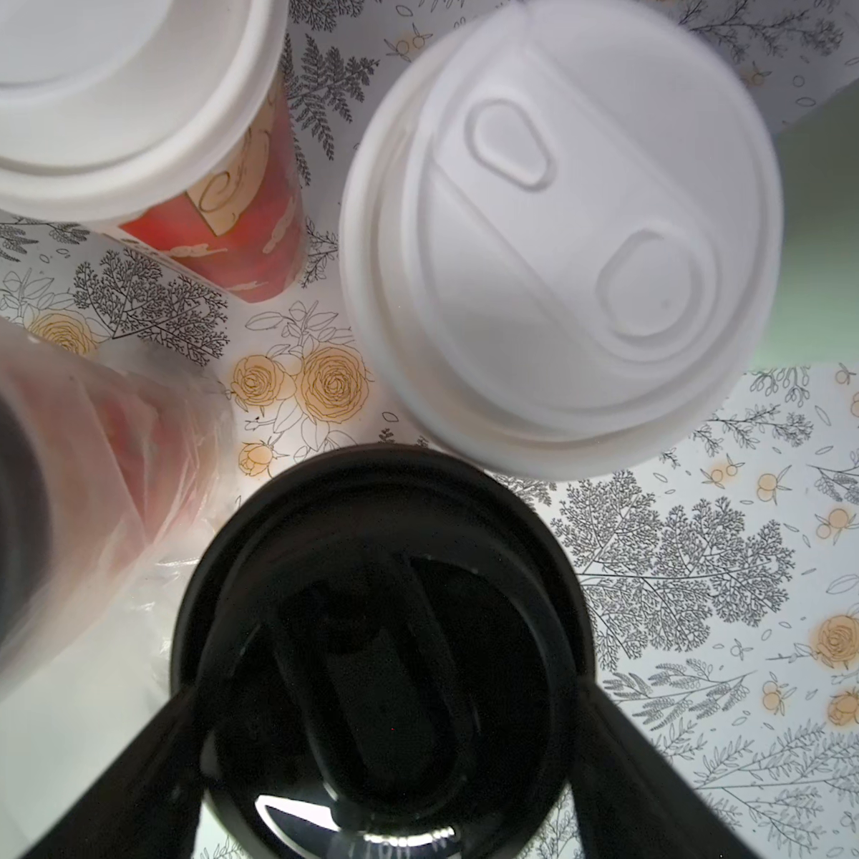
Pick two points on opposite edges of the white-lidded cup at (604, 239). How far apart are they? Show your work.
True size ≈ 8.3 cm
Opposite edges: (340, 239), (779, 239)
Size in pixels = 779 - 340 = 439 px
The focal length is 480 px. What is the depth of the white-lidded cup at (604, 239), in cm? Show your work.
Depth = focal length * true size / size in pixels = 480 * 8.3 / 439 = 9.1 cm
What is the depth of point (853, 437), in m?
0.279
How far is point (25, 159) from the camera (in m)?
0.091
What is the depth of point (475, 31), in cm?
8.4
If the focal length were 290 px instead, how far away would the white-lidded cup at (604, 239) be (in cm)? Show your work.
Depth = focal length * true size / size in pixels = 290 * 8.3 / 439 = 5.5 cm
